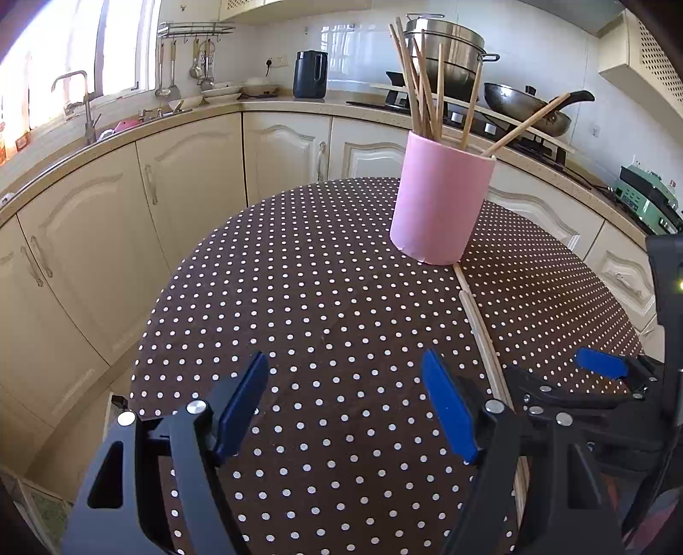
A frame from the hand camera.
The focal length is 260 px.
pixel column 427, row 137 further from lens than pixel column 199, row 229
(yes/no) No
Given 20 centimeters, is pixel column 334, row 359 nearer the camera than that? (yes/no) Yes
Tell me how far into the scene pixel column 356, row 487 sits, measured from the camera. I'd estimate 10.4 centimeters.
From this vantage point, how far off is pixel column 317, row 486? Close to 10.3 centimeters.
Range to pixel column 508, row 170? 49.8 centimeters from the camera.
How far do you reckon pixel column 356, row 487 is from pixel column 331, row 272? That's roughly 15.9 centimeters.
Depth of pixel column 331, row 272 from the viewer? Depth: 21.5 centimeters.
